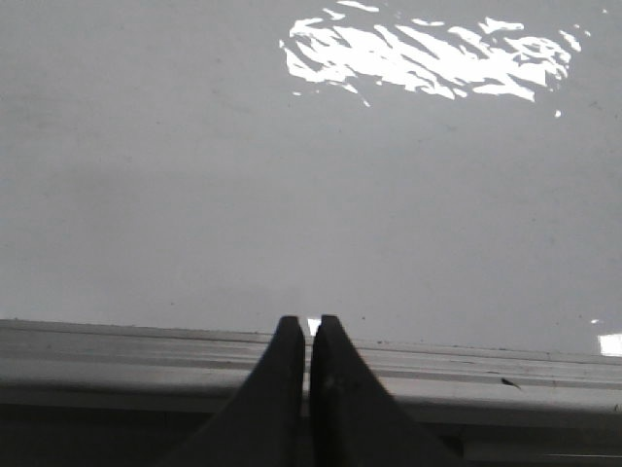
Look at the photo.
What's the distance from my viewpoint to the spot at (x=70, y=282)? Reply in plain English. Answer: About 16.8 centimeters.
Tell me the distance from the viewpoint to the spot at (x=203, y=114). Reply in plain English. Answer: I'd say 19.4 centimeters.
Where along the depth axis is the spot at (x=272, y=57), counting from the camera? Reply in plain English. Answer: 20.1 centimeters or so.
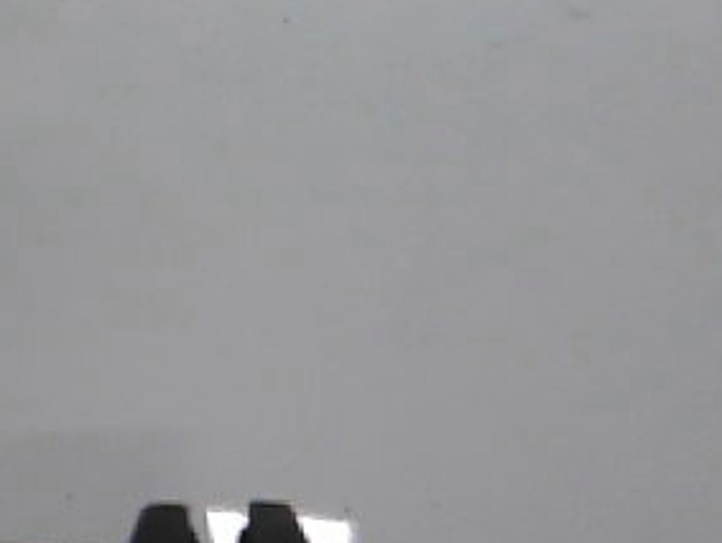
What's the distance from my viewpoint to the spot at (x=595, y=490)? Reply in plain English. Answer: About 18.8 centimeters.
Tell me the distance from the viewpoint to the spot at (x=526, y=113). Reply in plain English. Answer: I'd say 20.5 centimeters.
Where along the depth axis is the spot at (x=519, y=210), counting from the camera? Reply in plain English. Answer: 20.0 centimeters or so.
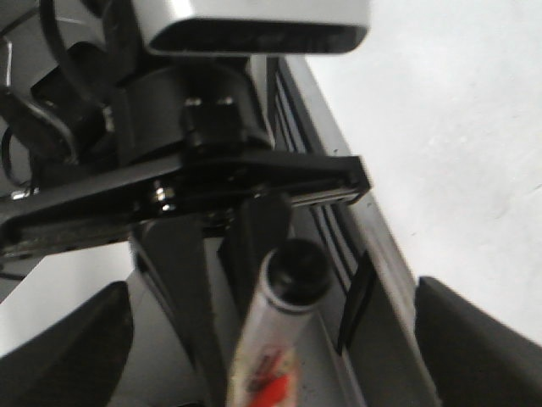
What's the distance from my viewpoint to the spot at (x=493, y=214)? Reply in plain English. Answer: About 24.3 centimeters.
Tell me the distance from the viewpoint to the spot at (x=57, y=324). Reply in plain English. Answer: I'd say 9.0 centimeters.
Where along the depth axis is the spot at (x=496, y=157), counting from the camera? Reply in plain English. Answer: 25.2 centimeters or so.
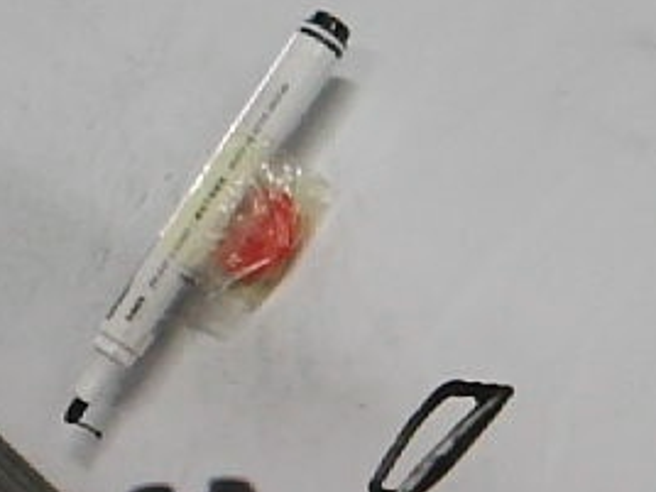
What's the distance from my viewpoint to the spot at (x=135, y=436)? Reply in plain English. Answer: About 33.8 centimeters.
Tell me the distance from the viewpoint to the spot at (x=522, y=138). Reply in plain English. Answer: I'd say 32.5 centimeters.
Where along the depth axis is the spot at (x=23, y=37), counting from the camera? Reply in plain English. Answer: 46.5 centimeters or so.
